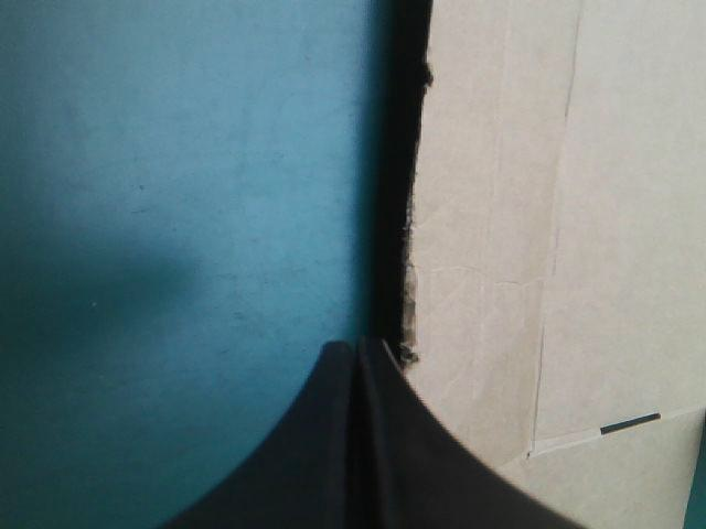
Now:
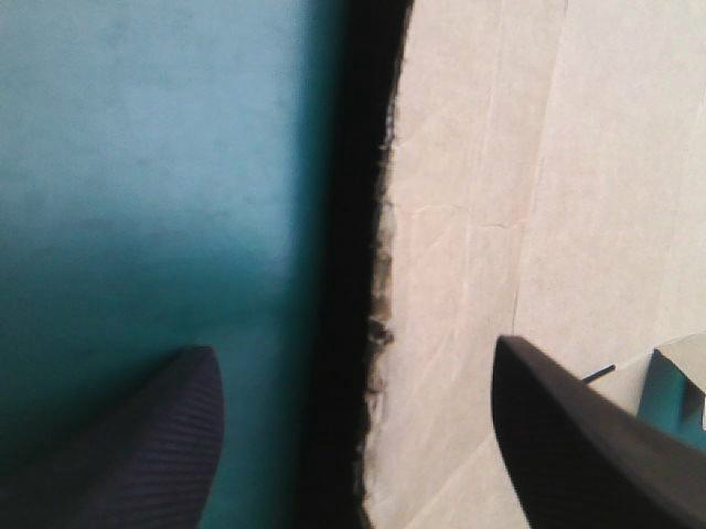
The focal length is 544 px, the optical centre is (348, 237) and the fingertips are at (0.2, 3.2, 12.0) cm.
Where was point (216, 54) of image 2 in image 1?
[298, 176]
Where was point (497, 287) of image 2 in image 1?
[515, 331]
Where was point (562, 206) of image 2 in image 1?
[582, 268]
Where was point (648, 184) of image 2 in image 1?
[679, 248]
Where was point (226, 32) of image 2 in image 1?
[303, 162]
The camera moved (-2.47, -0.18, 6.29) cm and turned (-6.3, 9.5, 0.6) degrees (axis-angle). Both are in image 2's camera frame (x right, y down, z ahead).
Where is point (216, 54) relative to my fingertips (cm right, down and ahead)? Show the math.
In image 1: (298, 176)
Lens distortion: small
Without the rotation = (298, 176) rotated by (6.3, -9.5, -0.6) degrees = (202, 113)
Shift in y = 113 - 54 = 59 px
Pixels from centre = 113 - 237 = -124 px
Depth = (focal length · move down - pixels from centre · move ahead) / shift = (544 · (-0.18) - (-124) · 6.29) / 59 = (-97.92 - (-779.96)) / 59 = 682.04 / 59 = 11.6 cm
Right of the camera = (x - centre x) · depth / focal length = (216 - 348) · 11.6 / 544 = -2.8 cm
Down from the camera = (y - centre y) · depth / focal length = (54 - 237) · 11.6 / 544 = -3.9 cm
From the fingertips = (right, down, depth) - fingertips = (-2.8, -3.9, 11.6) - (0.2, 3.2, 12.0) = (-3.0, -7.1, -0.4) cm
Is that point where the fingertips would close? no
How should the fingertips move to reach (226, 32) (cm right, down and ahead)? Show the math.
In image 1: (303, 162)
Lens distortion: small
Without the rotation = (303, 162) rotated by (6.3, -9.5, -0.6) degrees = (207, 98)
Shift in y = 98 - 32 = 66 px
Pixels from centre = 98 - 237 = -139 px
Depth = (focal length · move down - pixels from centre · move ahead) / shift = (544 · (-0.18) - (-139) · 6.29) / 66 = (-97.92 - (-874.31)) / 66 = 776.39 / 66 = 11.8 cm
Right of the camera = (x - centre x) · depth / focal length = (226 - 348) · 11.8 / 544 = -2.6 cm
Down from the camera = (y - centre y) · depth / focal length = (32 - 237) · 11.8 / 544 = -4.4 cm
From the fingertips = (right, down, depth) - fingertips = (-2.6, -4.4, 11.8) - (0.2, 3.2, 12.0) = (-2.8, -7.6, -0.2) cm
Is that point where the fingertips would close? no
